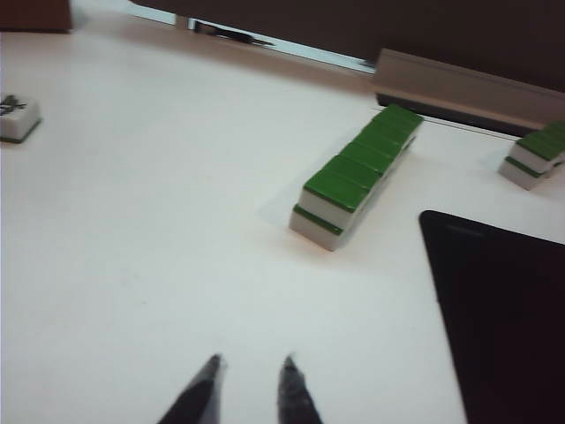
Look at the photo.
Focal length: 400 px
How far must the arm move sideways so the gripper is aligned with the lone tile?
[A] 8.3 inches to the left
[B] 8.3 inches to the right
Answer:
A
How much further along its pointing direction must the tool tip go to reach the level of the lone tile?
[A] 9.9 inches
[B] 28.5 inches
[C] 16.8 inches
Answer:
A
